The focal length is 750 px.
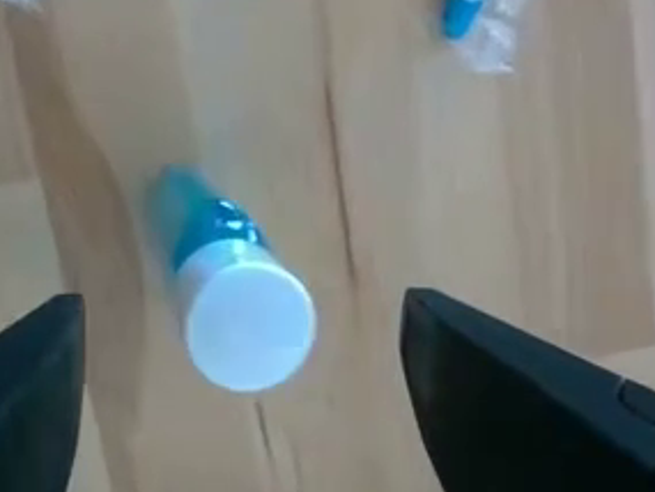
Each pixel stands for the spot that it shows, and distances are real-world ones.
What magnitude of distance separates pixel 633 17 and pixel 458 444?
0.177m

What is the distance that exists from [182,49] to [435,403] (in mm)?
131

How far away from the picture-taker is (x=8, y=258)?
194mm

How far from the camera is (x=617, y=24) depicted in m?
0.231

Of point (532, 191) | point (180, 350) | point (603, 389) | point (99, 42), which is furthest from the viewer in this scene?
point (532, 191)

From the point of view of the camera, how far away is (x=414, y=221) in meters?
0.224

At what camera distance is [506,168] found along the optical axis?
0.750 feet

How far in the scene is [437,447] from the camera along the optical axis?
0.103 meters

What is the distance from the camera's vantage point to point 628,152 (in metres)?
0.238

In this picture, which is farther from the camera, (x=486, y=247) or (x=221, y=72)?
(x=486, y=247)

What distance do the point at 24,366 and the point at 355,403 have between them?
0.161m

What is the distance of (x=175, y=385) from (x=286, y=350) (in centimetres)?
9.0

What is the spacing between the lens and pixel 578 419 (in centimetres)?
7.5

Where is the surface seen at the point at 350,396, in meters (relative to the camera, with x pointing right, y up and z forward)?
(0.006, -0.044, 0.227)

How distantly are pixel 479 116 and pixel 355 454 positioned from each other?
10.5 centimetres

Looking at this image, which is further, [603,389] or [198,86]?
[198,86]

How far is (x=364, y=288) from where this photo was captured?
8.78 inches

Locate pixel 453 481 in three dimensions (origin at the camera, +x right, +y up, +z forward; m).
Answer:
(0.015, -0.029, 0.100)

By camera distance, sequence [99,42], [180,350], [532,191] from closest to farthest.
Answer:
1. [99,42]
2. [180,350]
3. [532,191]

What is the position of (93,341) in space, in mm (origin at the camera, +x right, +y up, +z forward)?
(-66, -27, 204)

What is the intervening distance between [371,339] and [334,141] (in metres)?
0.059

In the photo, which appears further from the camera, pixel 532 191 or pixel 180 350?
pixel 532 191

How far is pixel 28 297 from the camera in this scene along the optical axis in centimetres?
19.7
